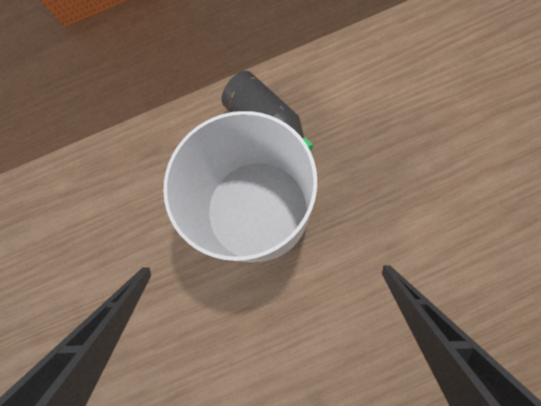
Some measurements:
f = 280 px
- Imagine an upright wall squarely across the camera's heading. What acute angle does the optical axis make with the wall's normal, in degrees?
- 76°.
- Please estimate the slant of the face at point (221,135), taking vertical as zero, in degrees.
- 0°.
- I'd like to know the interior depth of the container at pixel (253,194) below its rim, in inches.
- 4.8 inches.
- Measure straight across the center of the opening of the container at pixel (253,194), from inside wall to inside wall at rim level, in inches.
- 5.2 inches.
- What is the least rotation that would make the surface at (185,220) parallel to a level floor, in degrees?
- 90°.
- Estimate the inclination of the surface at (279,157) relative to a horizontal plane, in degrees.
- 89°.
